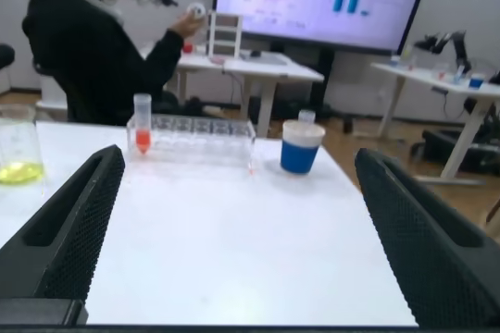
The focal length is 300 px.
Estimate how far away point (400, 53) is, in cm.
296.9
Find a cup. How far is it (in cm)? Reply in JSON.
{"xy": [305, 133], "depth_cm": 57.5}
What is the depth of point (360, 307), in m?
0.324
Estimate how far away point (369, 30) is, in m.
2.890
